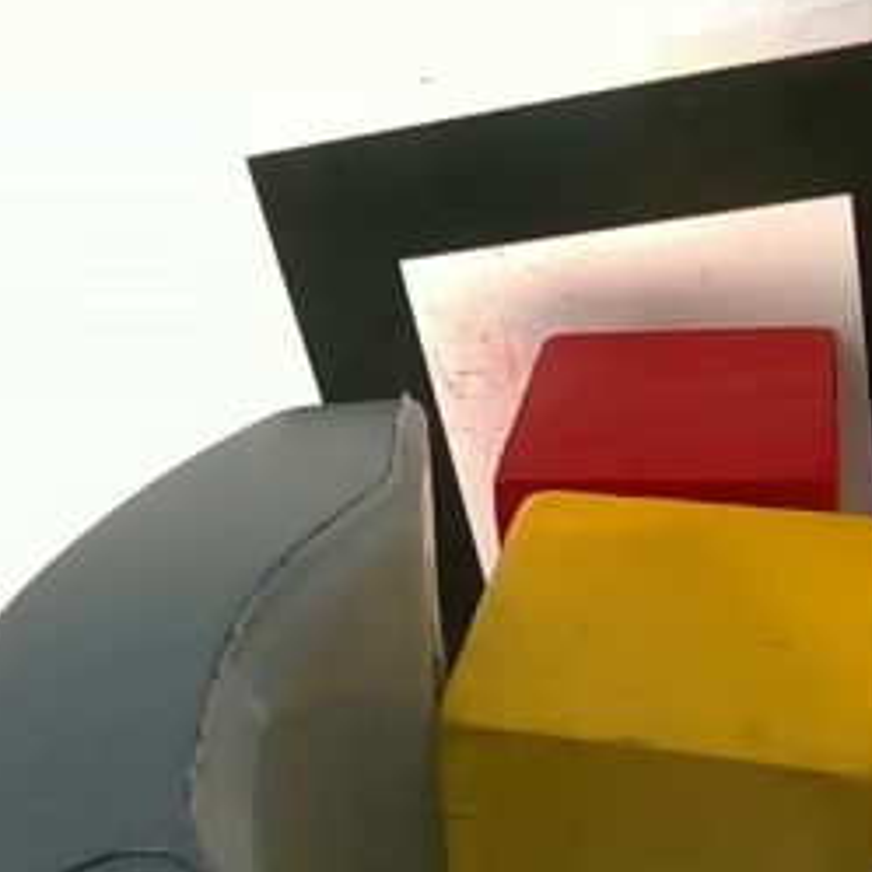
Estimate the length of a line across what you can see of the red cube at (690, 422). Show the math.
Physical size: about 4.0 cm
Opposite edges: (509, 439), (837, 409)
Size in the image = sqrt((837 - 509)^2 + (439 - 409)^2) = 329 px
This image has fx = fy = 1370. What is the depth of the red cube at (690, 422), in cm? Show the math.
Depth = focal length * physical size / size in the image = 1370 * 4.0 / 329 = 16.7 cm
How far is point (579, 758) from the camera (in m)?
0.117
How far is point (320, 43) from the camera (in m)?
0.179
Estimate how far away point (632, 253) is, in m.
0.184
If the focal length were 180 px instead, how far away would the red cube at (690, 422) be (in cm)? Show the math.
Depth = focal length * physical size / size in the image = 180 * 4.0 / 329 = 2.2 cm
